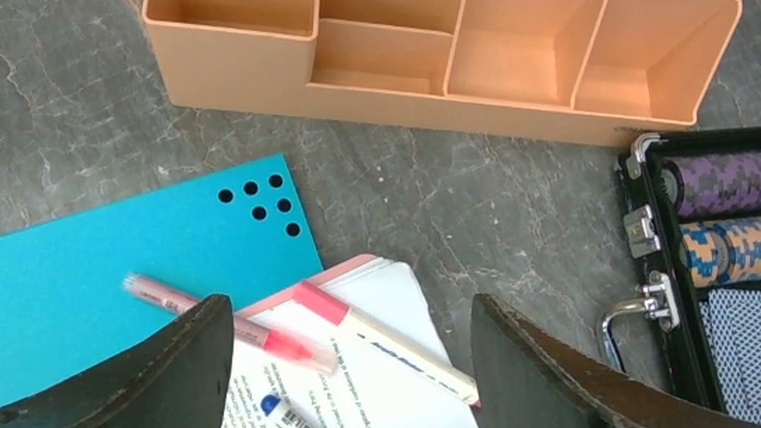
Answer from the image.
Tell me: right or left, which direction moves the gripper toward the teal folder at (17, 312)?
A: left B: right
A
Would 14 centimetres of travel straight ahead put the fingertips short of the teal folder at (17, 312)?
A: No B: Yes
A
